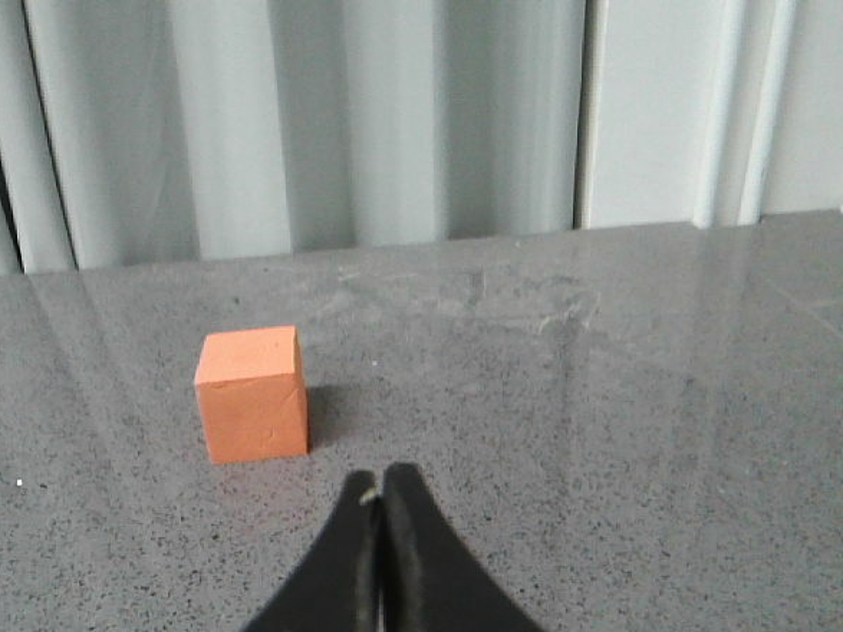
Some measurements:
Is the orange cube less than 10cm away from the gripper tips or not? no
